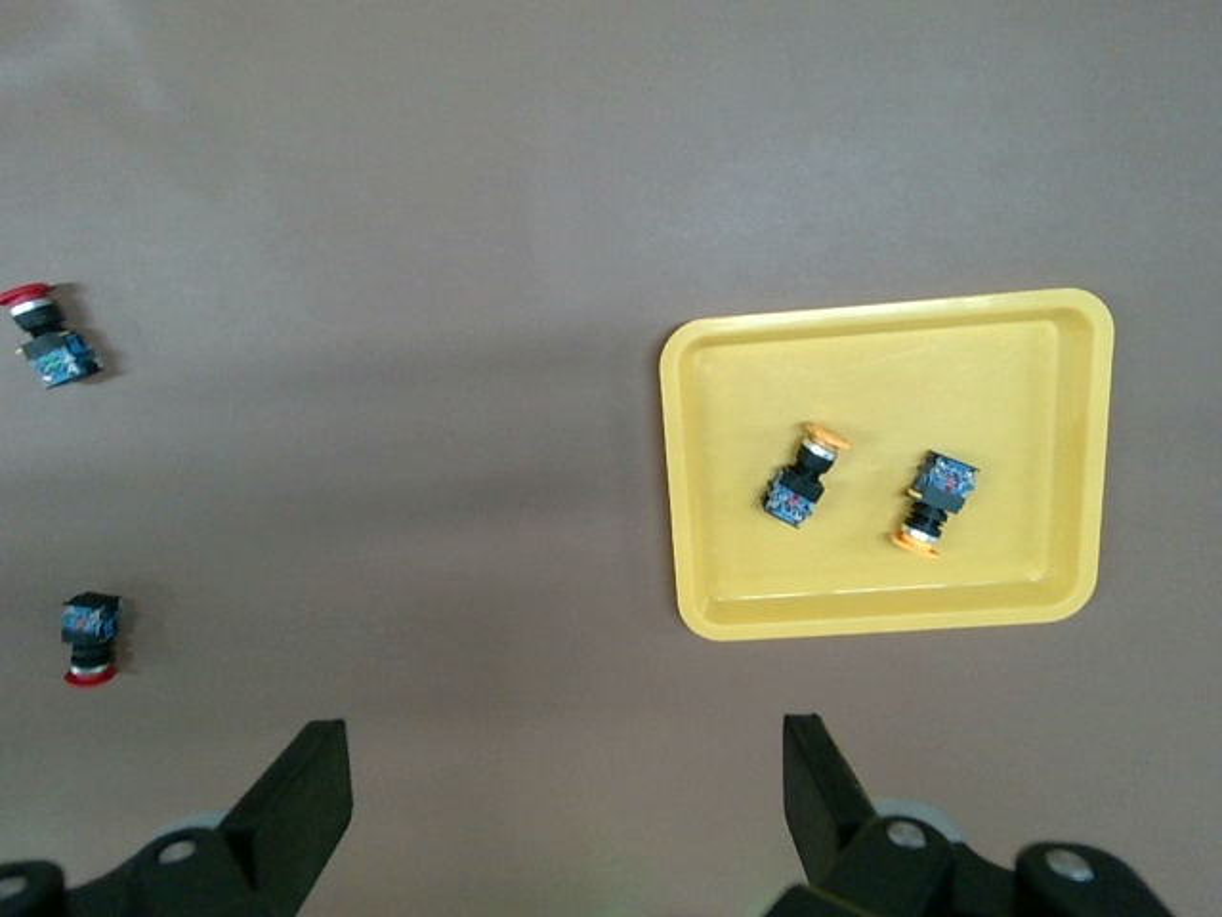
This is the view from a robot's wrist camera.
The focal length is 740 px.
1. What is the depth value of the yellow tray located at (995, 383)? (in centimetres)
57.8 cm
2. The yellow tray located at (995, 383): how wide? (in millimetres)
335 mm
